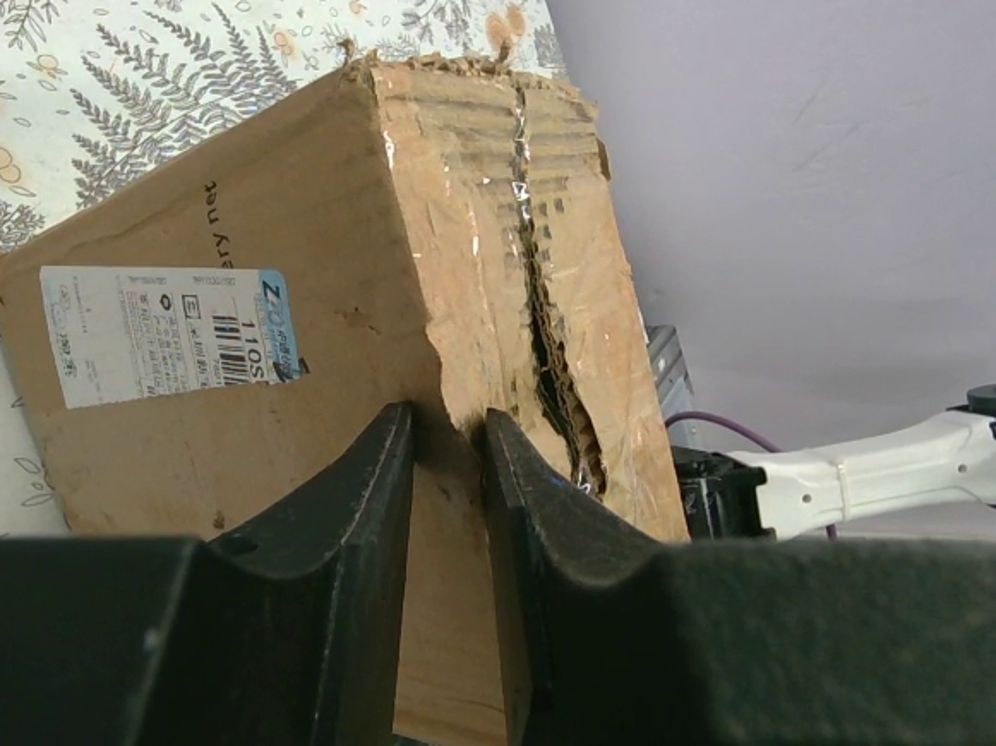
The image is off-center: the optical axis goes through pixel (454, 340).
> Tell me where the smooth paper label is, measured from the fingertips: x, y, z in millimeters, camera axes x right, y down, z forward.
-93, -20, 47
